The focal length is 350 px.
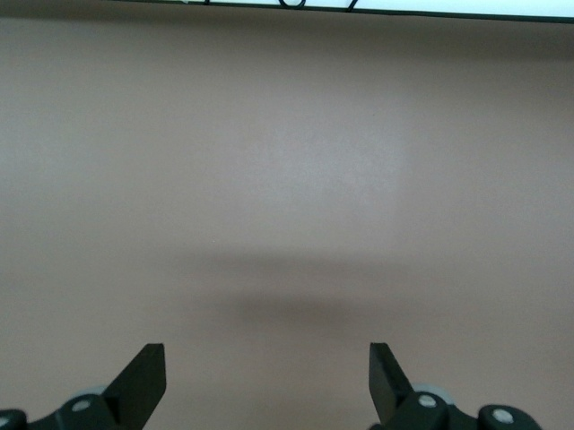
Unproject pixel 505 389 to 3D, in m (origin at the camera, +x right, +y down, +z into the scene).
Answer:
(0.329, 0.260, 0.525)

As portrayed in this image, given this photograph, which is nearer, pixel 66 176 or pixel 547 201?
pixel 547 201

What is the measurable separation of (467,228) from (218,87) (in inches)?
17.03

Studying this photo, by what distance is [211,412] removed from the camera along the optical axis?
1.805 feet

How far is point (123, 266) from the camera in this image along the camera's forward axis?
54.8cm

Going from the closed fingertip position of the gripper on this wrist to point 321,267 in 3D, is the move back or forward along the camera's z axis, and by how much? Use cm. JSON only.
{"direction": "forward", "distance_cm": 36.8}

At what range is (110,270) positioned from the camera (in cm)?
55.0

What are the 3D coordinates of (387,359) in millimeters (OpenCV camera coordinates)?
(37, 54, 131)

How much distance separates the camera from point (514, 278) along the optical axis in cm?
51.8

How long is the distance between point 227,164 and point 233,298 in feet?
0.683

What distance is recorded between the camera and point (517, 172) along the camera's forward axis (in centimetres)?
51.0

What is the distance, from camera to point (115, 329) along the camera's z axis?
0.553m

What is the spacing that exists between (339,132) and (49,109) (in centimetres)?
45.4

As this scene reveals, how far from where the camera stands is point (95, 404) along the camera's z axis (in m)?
0.105

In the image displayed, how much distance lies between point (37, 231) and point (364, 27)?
601 mm

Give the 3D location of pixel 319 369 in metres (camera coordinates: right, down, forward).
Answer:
(0.047, 0.235, 0.540)

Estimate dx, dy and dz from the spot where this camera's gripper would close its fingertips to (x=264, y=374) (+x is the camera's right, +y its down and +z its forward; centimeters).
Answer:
(-3.0, 18.3, 38.0)

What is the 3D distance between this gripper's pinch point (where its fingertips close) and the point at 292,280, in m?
0.373

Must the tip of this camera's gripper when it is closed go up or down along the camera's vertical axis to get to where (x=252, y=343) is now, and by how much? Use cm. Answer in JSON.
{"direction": "down", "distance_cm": 13.3}

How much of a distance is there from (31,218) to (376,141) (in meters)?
0.556

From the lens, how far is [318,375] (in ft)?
1.773

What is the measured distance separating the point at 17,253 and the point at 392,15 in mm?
692

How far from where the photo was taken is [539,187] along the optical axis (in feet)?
1.672

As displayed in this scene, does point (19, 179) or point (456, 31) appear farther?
point (19, 179)
